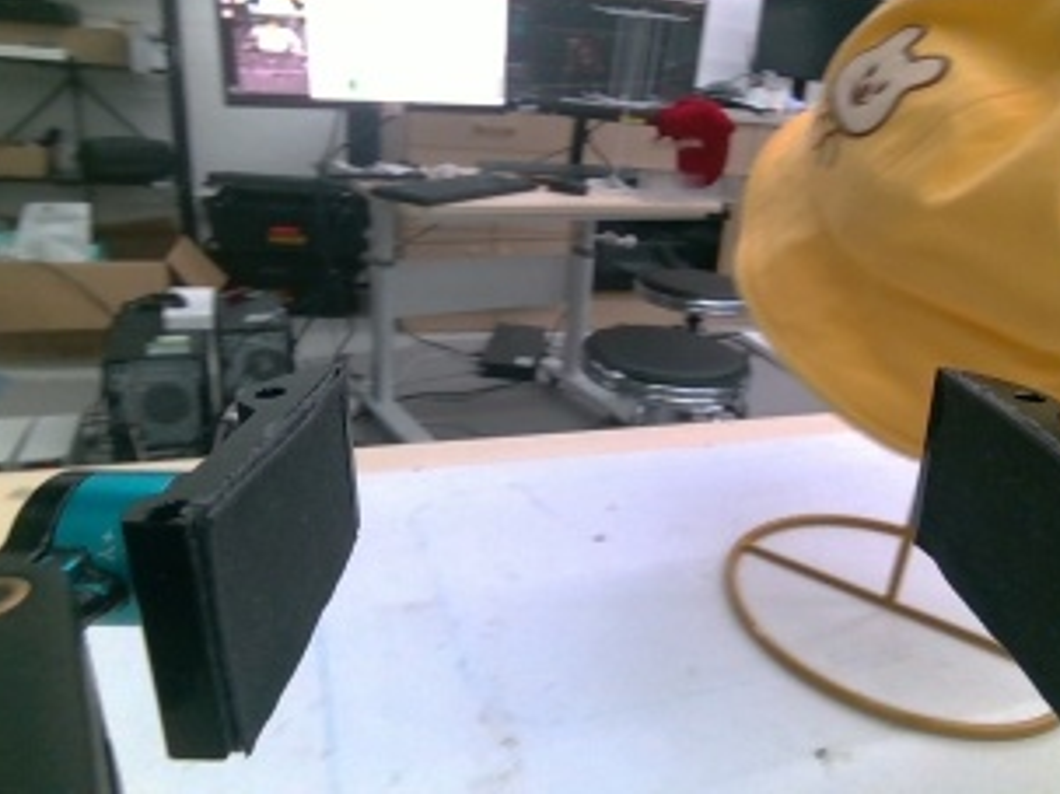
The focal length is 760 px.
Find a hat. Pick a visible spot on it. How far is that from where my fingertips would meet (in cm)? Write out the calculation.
Where the fingertips would meet: at (628, 423), depth ~ 11.4 cm
Hat: at (694, 120), depth ~ 173.2 cm
Ahead = object depth - fingertip depth = 173.2 - 11.4 = 161.8 cm
Right of the fingertips ~ 28.8 cm
Down from the fingertips ~ -58.6 cm
Total distance = sqrt(ahead**2 + right**2 + down**2) = sqrt(161.8**2 + 28.8**2 + (-58.6)**2) = 174.5 cm
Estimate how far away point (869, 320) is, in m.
0.25
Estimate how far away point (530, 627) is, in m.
0.33
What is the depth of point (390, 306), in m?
1.87
